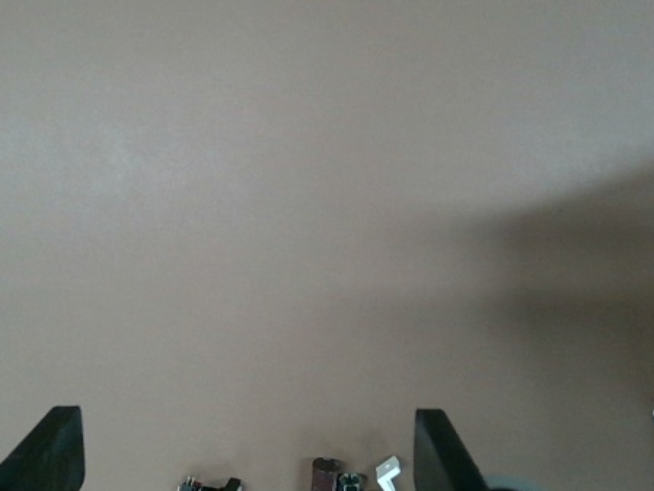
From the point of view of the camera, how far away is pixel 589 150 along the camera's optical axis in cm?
58.9

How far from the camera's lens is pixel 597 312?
0.603 m

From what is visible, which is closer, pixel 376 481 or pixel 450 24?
pixel 450 24

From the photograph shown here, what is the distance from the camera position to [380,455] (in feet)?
1.997

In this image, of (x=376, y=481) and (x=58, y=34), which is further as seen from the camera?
(x=376, y=481)

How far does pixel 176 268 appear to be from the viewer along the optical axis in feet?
1.917

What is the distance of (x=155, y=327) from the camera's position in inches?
23.18

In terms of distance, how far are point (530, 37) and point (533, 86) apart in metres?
0.050

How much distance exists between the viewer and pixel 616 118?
587 mm

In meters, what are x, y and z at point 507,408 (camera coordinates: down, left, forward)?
(0.170, -0.187, 0.609)

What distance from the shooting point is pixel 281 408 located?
0.601m

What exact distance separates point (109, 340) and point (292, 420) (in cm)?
21.1

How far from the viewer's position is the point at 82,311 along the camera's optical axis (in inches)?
23.01

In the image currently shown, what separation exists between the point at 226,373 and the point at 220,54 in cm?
33.3

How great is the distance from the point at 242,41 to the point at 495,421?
474mm

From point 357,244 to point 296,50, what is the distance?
0.682 feet

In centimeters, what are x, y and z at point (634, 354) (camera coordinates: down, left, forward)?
(11.2, -31.6, 60.8)

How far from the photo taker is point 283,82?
0.571 meters

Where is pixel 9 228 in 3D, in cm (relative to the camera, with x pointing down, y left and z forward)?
(-1.8, 33.8, 57.4)

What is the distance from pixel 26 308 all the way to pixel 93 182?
0.505 feet
